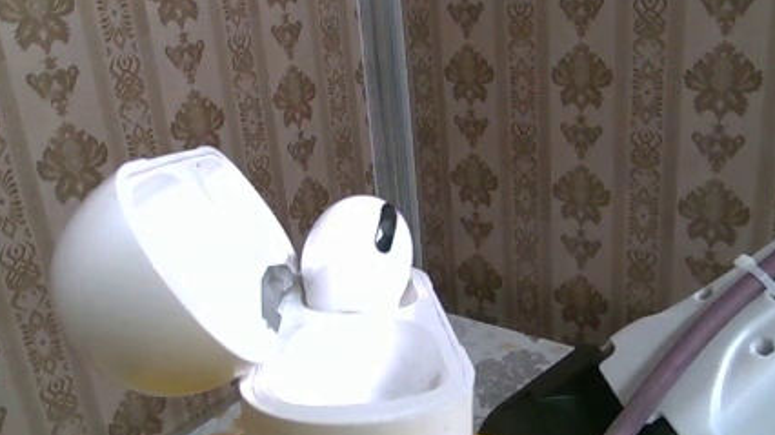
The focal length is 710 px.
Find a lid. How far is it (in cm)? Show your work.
Pixel: (173, 255)
Opposite edges: (106, 180), (237, 376)
Span in the image = √((237 - 106)² + (376 - 180)²) = 236 px
True span ≈ 2.0 cm
Distance from the camera = focal length × true span / span in the image = 710 × 2.0 / 236 = 6.0 cm
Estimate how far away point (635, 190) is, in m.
0.763
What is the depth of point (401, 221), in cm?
9.6
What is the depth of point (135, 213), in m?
0.057
